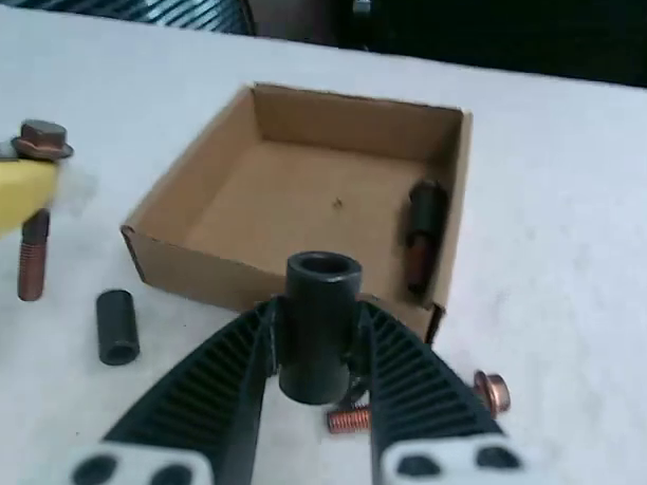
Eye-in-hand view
How far from the camera would you say the stray bolt @ x=493, y=392 is?
Answer: 7.7 inches
How far from the camera would you say point x=584, y=476 is?
Answer: 7.0 inches
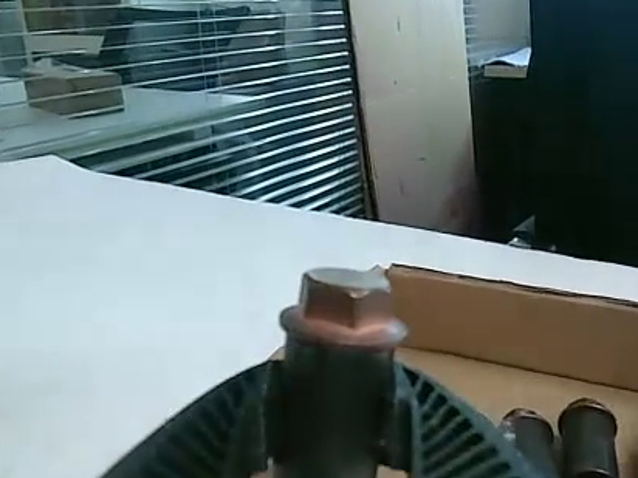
How far from the camera would you say point x=321, y=467 is?
Answer: 4.6 inches
How far from the camera would you say the leaning board @ x=409, y=73 is?
Answer: 46.1 inches
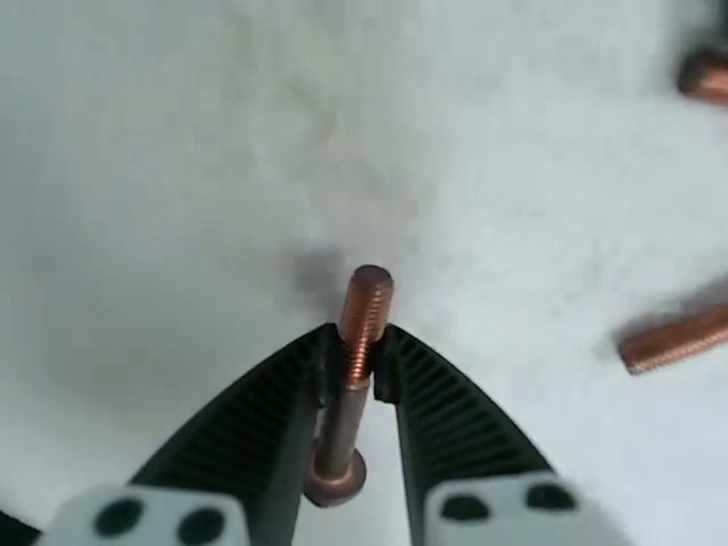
How far from the camera would you say point x=175, y=88 is?
Answer: 4.4 inches
How far from the camera would you say the copper bolt @ x=366, y=299 is?
Answer: 4.6 inches
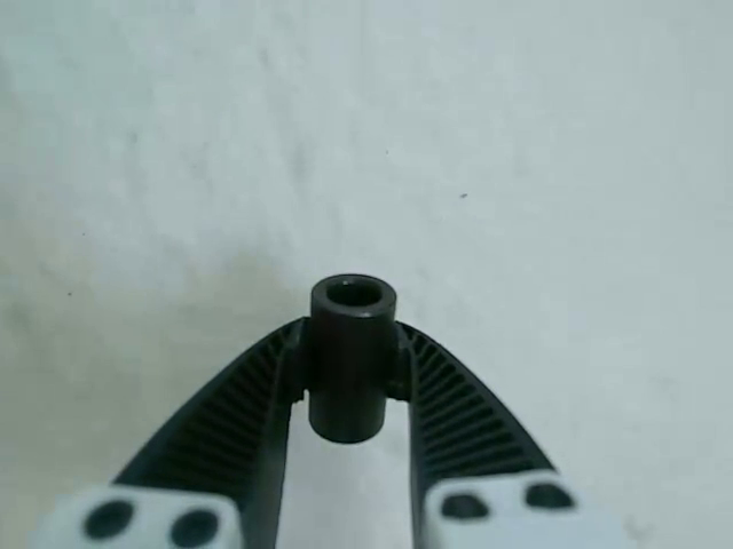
How far from the camera would you say the black sleeve @ x=349, y=356 is?
Answer: 4.6 inches
How far from the camera would you say point x=497, y=408 is?
Answer: 3.9 inches
